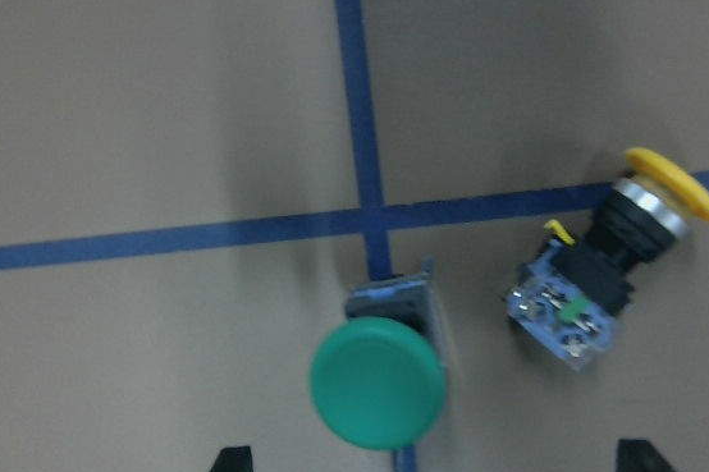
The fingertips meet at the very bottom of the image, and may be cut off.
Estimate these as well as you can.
how much distance between gripper fingers and the green button at <378, 381>
A) 24 millimetres B) 48 millimetres C) 12 millimetres D) 6 millimetres
A) 24 millimetres
